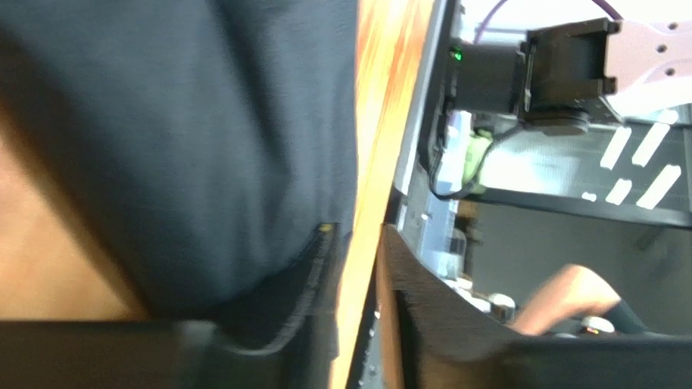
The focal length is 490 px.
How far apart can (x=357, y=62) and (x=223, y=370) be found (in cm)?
17.5

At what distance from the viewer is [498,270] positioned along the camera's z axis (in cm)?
411.7

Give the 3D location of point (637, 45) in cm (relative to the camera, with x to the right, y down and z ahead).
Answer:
(21.5, -11.0, 35.0)

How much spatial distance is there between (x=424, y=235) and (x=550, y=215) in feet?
13.38

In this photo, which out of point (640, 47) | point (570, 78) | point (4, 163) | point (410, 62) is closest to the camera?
point (4, 163)

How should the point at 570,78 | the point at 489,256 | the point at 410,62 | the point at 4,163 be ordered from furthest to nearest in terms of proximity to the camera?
the point at 489,256 > the point at 570,78 > the point at 410,62 > the point at 4,163

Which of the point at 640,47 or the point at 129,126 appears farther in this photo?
the point at 640,47

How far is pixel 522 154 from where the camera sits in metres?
4.41

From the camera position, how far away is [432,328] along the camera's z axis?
0.07 m

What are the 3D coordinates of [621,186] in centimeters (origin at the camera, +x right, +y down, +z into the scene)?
(236.1, -6.7, 412.8)

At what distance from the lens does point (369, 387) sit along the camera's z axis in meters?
0.32

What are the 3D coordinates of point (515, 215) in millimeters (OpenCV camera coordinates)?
(1481, 181, 4265)

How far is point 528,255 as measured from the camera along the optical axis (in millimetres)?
4121

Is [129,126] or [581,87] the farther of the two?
[581,87]

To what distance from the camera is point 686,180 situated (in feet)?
13.13

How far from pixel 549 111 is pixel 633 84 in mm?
68

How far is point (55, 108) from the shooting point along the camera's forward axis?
0.203ft

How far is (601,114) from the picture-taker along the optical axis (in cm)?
38.5

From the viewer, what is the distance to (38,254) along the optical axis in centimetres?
6.7

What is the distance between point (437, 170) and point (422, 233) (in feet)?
0.20

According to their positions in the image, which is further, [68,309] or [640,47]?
[640,47]

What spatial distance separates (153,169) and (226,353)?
0.147 ft

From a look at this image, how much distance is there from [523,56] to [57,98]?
413 mm
